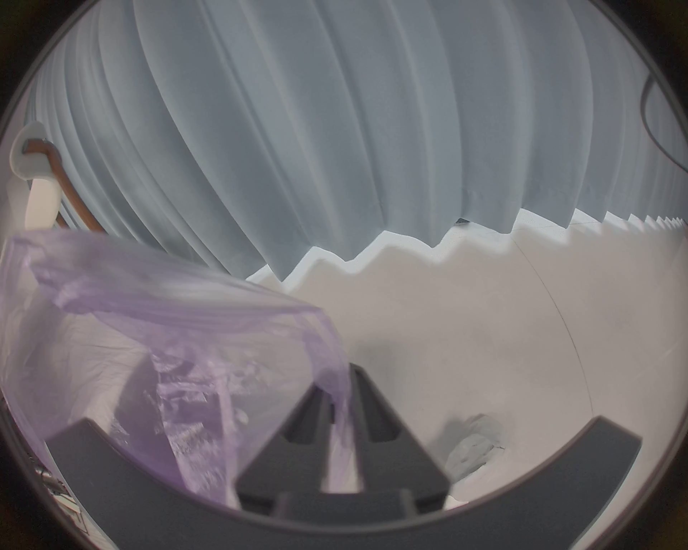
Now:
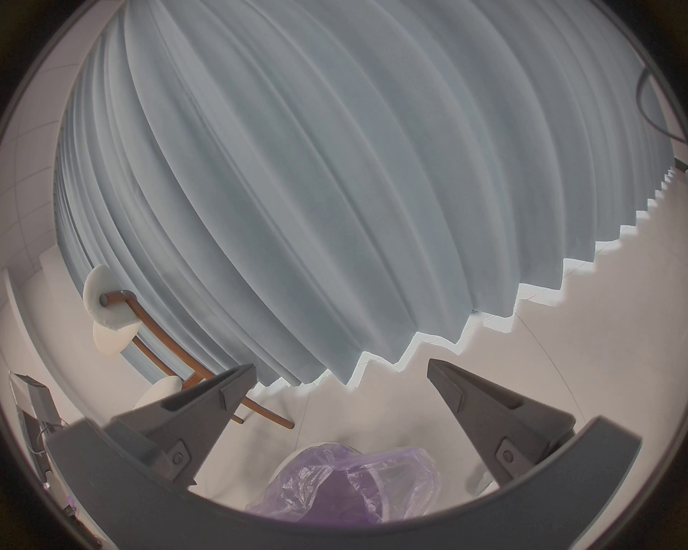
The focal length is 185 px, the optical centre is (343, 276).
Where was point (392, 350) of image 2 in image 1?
[348, 241]
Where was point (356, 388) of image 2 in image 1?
[295, 288]
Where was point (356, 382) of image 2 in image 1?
[296, 280]
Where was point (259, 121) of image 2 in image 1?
out of view
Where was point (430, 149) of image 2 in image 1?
out of view
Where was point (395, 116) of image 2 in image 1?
out of view
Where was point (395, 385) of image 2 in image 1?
[344, 289]
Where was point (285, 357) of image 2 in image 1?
[213, 239]
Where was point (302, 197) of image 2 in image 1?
[265, 3]
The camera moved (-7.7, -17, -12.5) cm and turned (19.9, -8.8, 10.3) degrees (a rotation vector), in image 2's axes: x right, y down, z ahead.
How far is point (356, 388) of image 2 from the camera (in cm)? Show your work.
In image 1: (295, 288)
Lens distortion: too large to triangulate
Depth by eye ≈ 56.8 cm
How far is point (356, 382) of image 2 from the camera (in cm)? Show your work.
In image 1: (296, 280)
Lens distortion: too large to triangulate
Depth by eye ≈ 59.2 cm
